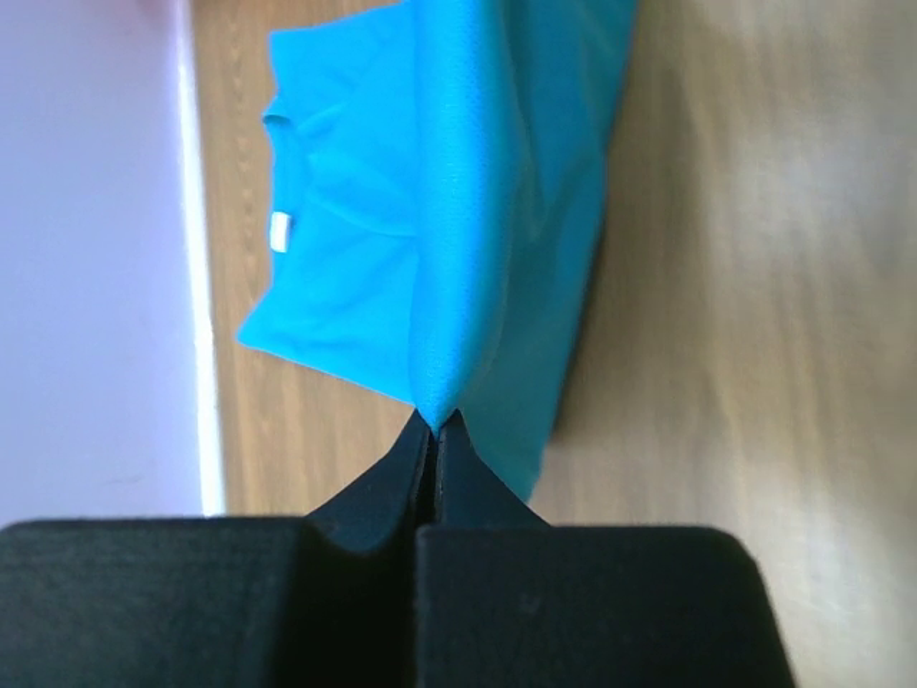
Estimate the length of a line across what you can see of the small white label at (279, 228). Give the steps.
Real span ≈ 2.6 cm
Edges: (277, 251), (282, 212)
Apparent span = √((282 − 277)² + (251 − 212)²) = 39 px
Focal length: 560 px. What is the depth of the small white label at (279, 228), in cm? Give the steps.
Distance = focal length × real span ÷ apparent span = 560 × 2.6 ÷ 39 = 37.3 cm
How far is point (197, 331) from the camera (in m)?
0.48
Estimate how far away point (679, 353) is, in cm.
24.3
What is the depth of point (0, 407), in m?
0.38
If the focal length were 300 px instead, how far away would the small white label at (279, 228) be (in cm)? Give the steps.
Distance = focal length × real span ÷ apparent span = 300 × 2.6 ÷ 39 = 20.0 cm
